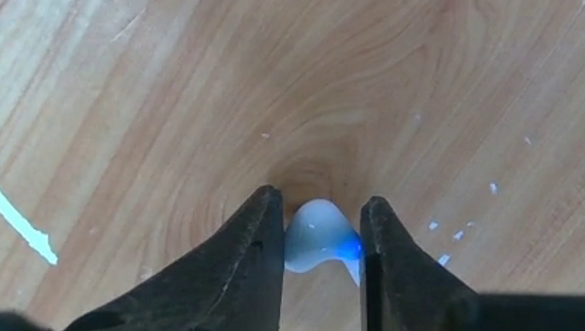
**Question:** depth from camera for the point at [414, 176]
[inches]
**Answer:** 6.0 inches.

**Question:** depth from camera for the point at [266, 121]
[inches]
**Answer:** 5.7 inches.

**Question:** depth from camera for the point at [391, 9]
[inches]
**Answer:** 5.3 inches.

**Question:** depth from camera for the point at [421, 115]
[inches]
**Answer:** 5.7 inches.

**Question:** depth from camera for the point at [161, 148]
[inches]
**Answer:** 5.8 inches.

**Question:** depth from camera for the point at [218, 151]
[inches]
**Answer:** 5.8 inches.

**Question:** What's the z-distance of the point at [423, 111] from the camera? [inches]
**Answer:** 5.7 inches.

